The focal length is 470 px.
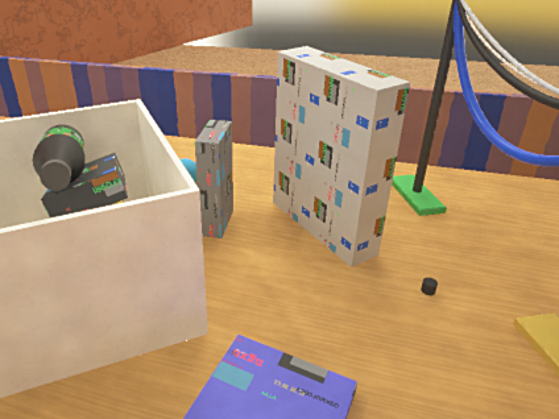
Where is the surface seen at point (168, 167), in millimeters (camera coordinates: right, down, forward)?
(-142, -53, 594)

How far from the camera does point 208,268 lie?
0.73 m

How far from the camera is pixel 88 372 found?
0.56m

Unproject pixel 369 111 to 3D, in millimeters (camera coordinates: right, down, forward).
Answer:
(113, -125, 614)

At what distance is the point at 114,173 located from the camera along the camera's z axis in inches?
21.01

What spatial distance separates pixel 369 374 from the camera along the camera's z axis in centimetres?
58.7

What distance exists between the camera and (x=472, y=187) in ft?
3.16

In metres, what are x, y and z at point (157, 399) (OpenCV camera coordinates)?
(-0.139, 0.217, 0.538)

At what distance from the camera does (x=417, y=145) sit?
3.761 feet

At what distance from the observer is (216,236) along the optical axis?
0.79 m

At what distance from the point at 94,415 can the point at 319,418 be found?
0.806 ft

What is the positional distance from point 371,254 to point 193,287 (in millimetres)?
313

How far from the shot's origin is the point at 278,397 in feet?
1.74

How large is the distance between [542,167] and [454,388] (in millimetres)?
721

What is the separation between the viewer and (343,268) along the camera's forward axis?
74.6cm

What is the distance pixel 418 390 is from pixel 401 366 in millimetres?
34

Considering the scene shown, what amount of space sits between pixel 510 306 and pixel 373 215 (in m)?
0.22
